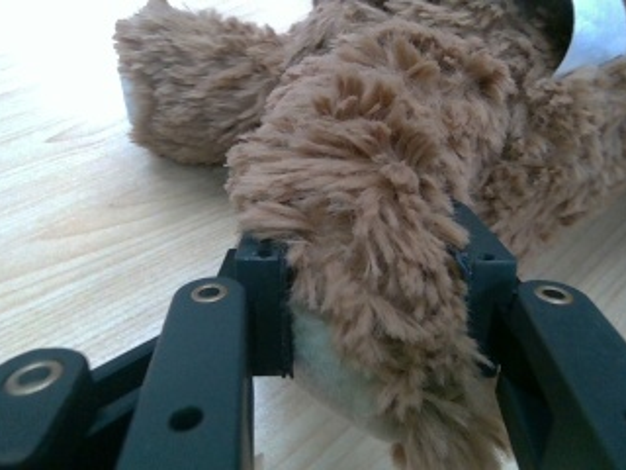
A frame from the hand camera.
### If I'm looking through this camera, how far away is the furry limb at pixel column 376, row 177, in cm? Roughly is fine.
I'd say 9 centimetres.

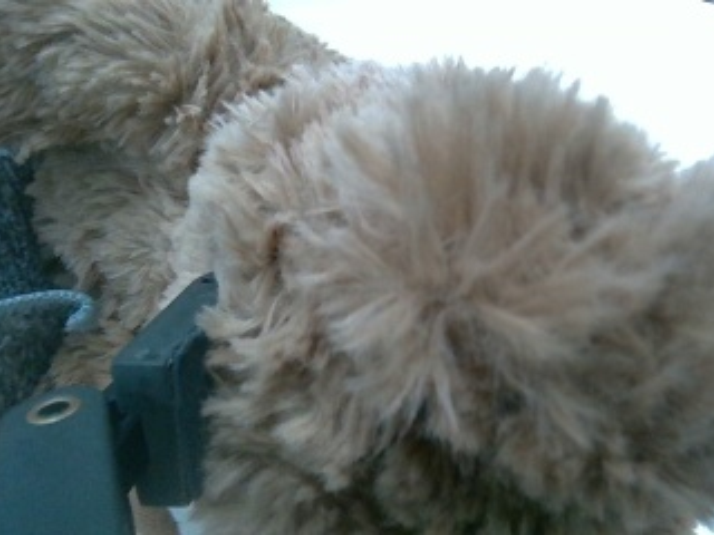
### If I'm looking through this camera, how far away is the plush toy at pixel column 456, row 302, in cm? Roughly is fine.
I'd say 7 centimetres.

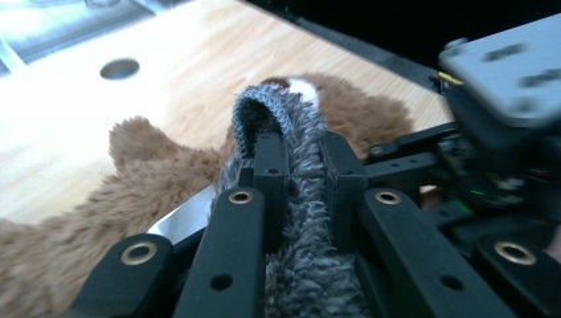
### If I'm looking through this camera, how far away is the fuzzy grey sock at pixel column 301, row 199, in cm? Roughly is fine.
I'd say 9 centimetres.

